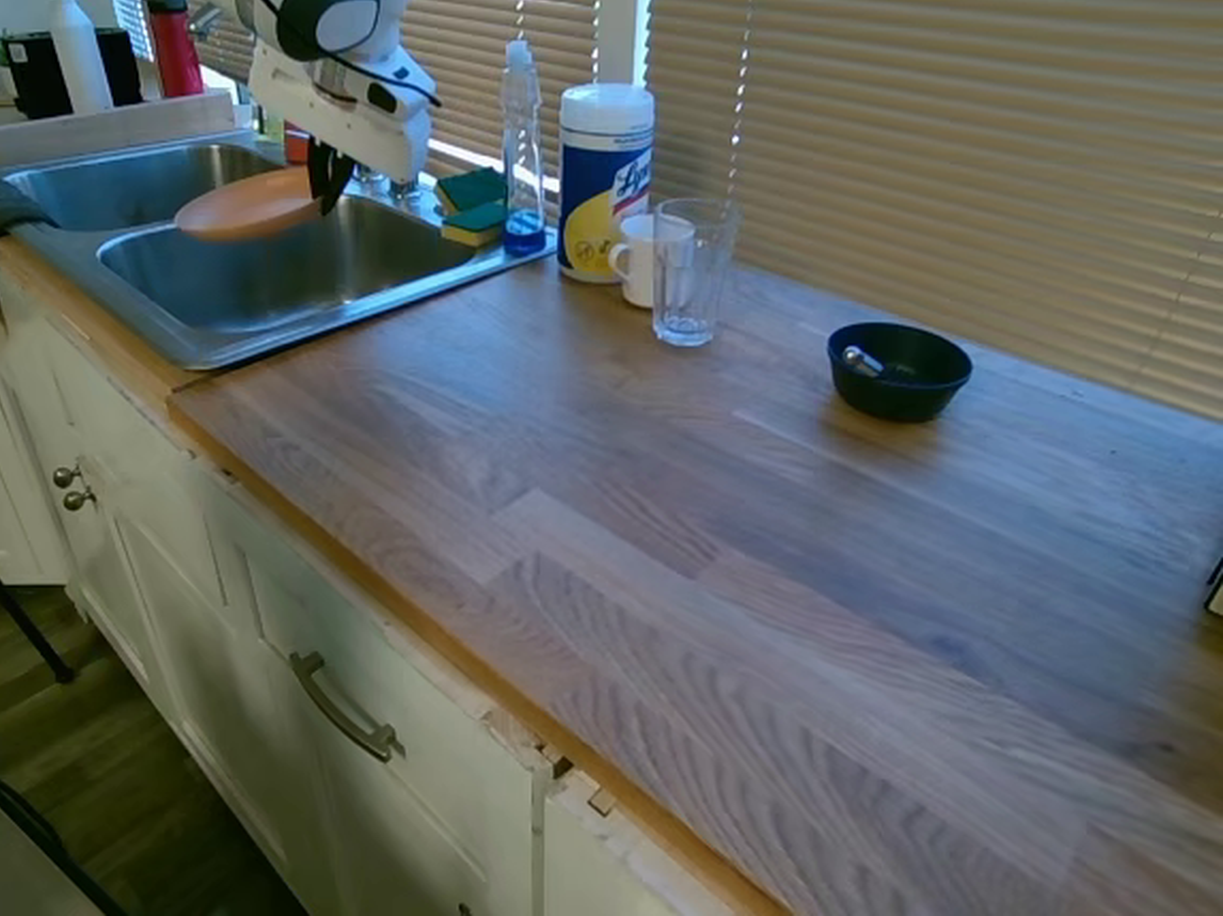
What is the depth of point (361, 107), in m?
0.82
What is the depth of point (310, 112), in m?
0.86
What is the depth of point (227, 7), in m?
0.70
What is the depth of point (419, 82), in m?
0.82
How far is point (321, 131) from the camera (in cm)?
87.2
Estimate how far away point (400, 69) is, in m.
0.81
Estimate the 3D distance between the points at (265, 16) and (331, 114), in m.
0.18
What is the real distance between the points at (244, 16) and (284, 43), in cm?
4.3
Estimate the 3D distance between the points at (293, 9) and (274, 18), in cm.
1.9
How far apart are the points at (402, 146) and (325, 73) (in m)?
0.10
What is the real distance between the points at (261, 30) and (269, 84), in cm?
17.9
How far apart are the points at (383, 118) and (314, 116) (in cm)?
9.1
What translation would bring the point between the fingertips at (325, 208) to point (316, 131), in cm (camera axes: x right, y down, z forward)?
1.3, -6.0, -8.6
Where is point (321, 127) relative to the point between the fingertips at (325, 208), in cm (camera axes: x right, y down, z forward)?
1.9, -6.3, -9.2
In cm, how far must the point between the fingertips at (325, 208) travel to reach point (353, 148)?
11.3
